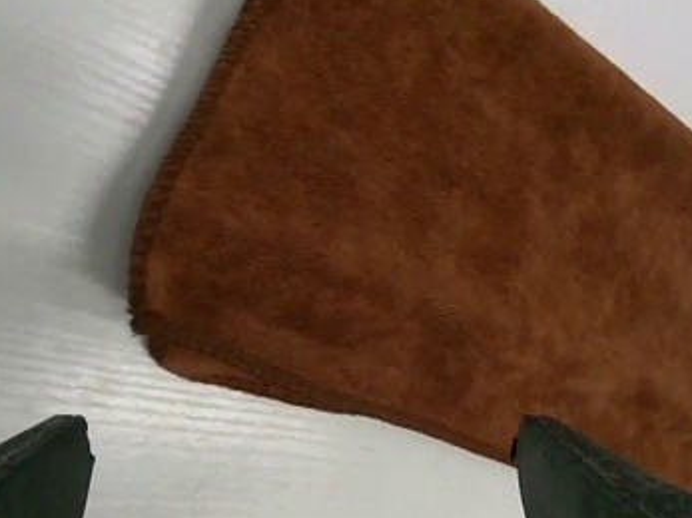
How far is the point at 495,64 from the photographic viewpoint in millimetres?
245

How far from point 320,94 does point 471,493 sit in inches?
6.81

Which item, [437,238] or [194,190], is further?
[437,238]

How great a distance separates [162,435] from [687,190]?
0.216 metres

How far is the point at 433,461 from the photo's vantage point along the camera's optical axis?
29.1 centimetres

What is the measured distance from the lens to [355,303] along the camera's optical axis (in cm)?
23.8

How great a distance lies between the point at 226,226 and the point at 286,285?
0.084 ft

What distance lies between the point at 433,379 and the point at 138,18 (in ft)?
0.475

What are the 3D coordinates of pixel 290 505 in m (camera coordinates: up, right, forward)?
(-0.084, -0.020, 0.262)

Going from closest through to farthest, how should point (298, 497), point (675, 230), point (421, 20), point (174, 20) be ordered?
point (174, 20), point (421, 20), point (298, 497), point (675, 230)

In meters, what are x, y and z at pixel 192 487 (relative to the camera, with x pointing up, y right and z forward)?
(-0.072, -0.049, 0.240)

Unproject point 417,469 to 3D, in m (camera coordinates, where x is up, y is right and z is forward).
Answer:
(-0.078, 0.026, 0.288)

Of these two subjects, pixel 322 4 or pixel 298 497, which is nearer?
pixel 322 4

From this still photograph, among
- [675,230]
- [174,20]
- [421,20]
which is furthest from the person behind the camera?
[675,230]

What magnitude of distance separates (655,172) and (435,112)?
0.104m

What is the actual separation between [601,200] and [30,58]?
0.194 metres

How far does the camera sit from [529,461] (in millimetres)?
142

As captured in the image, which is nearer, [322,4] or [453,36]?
[322,4]

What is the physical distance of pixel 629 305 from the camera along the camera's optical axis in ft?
1.008

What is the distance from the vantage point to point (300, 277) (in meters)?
0.226

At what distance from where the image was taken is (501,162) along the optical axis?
0.841 feet

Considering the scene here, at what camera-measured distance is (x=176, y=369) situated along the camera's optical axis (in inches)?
8.51

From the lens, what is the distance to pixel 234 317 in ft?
0.716
